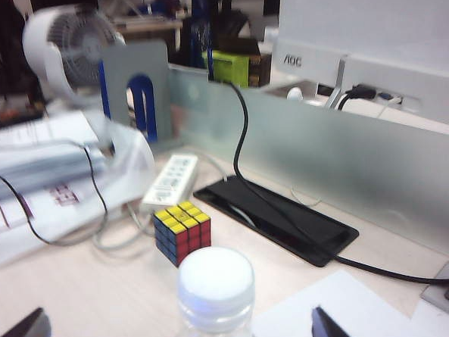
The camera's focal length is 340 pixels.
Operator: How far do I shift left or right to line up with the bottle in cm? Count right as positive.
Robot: 1.0
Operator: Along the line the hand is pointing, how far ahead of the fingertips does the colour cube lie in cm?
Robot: 28.4
